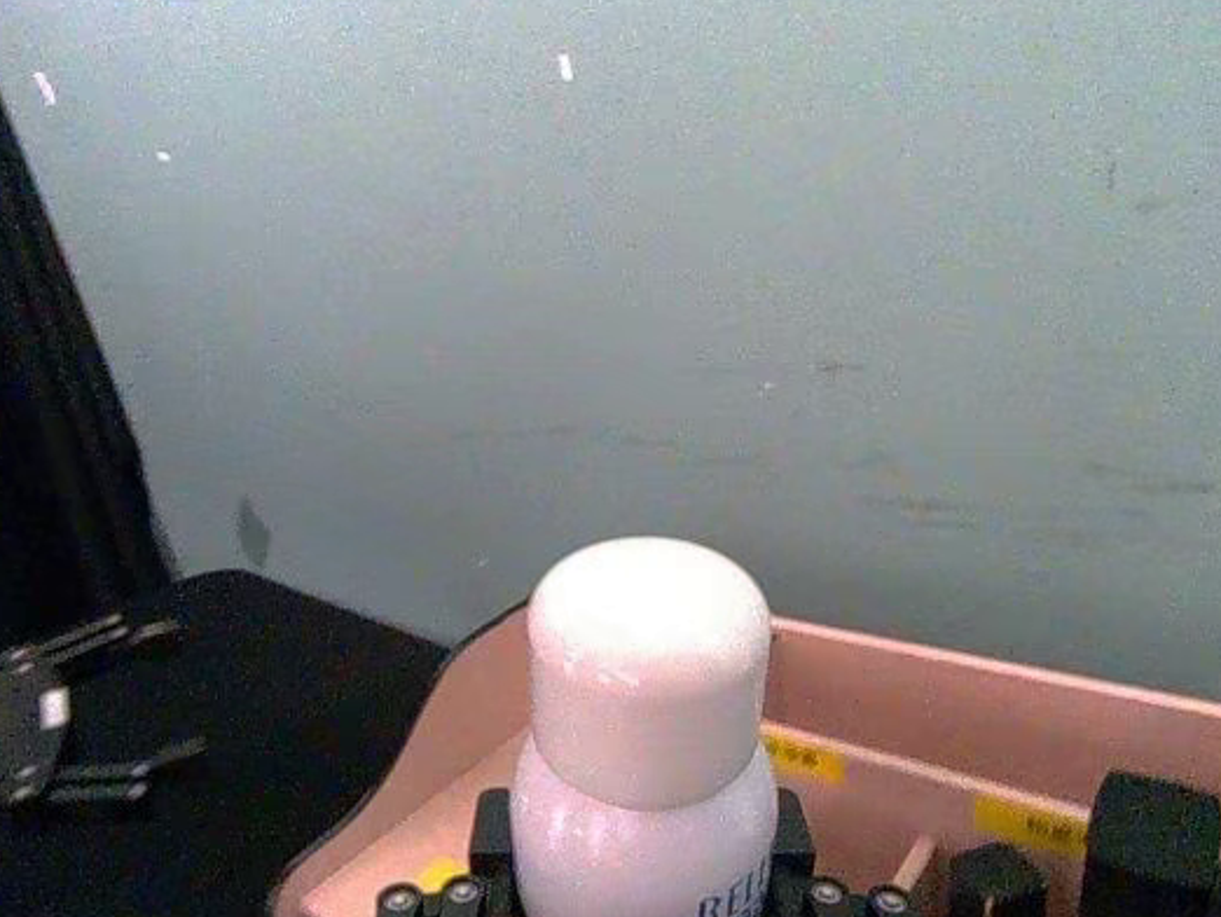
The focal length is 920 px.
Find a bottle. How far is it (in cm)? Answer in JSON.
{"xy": [644, 798], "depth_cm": 12.1}
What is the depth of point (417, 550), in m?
0.682
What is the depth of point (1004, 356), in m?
0.348
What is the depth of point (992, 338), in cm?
34.8
